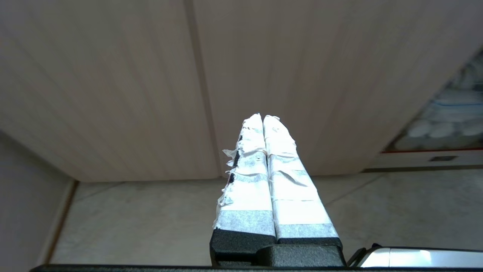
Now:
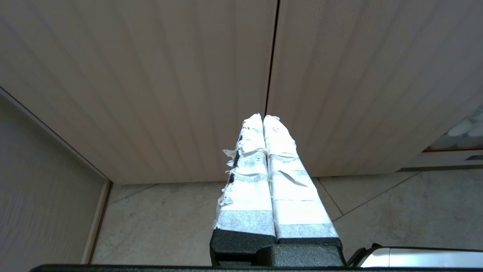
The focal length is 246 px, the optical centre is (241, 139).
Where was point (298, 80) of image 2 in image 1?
[230, 79]
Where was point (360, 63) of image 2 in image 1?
[289, 62]
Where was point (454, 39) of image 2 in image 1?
[376, 39]
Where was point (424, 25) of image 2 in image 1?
[341, 24]
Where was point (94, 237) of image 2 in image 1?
[56, 235]
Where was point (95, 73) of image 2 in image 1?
[24, 70]
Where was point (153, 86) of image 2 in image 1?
[87, 84]
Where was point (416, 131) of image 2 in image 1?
[368, 131]
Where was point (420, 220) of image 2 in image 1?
[383, 221]
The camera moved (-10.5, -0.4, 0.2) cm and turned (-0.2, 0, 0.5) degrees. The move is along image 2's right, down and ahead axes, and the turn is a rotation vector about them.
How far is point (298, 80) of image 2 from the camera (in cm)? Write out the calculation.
In image 1: (230, 79)
Lens distortion: small
Without the rotation = (230, 79) rotated by (0.2, 0, -0.5) degrees = (229, 78)
Shift in x = 229 − 298 = -69 px
Pixels from centre = 229 − 241 = -12 px
Depth = (focal length × move right − pixels from centre × move ahead) ÷ shift = (246 × (-10.5) − (-12) × 0.2) ÷ (-69) = (-2583 − (-2.4)) ÷ (-69) = -2580.6 ÷ (-69) = 37.4 cm
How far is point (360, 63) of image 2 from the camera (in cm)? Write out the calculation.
In image 1: (289, 62)
Lens distortion: small
Without the rotation = (289, 62) rotated by (0.2, 0, -0.5) degrees = (288, 61)
Shift in x = 288 − 360 = -72 px
Pixels from centre = 288 − 241 = 47 px
Depth = (focal length × move right − pixels from centre × move ahead) ÷ shift = (246 × (-10.5) − 47 × 0.2) ÷ (-72) = (-2583 − 9.4) ÷ (-72) = -2592.4 ÷ (-72) = 36.0 cm
